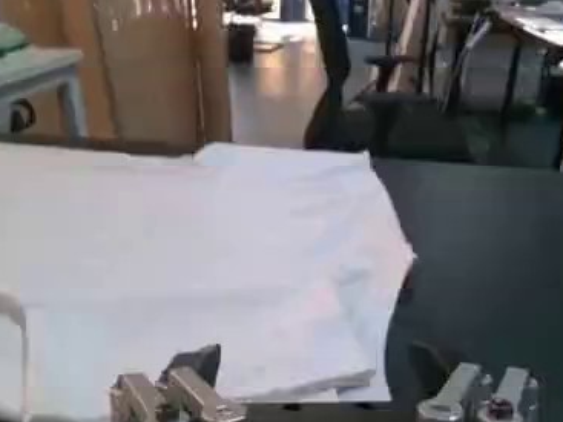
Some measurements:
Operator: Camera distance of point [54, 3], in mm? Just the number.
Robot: 2513
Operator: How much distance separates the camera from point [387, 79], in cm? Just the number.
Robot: 193.1
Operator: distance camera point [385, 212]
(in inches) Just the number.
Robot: 18.0
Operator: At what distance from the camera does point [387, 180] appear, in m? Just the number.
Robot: 0.525
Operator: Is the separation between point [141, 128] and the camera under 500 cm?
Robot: yes
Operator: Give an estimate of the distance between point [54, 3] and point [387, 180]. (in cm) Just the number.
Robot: 253.1
